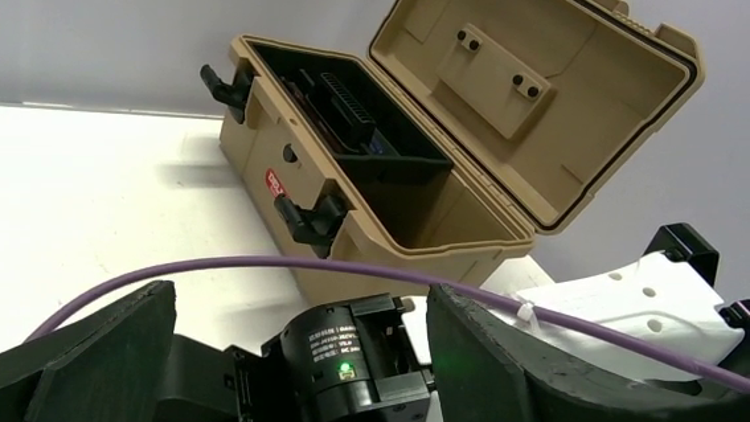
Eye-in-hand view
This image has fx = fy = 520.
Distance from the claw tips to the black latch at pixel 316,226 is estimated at 15.7 in.
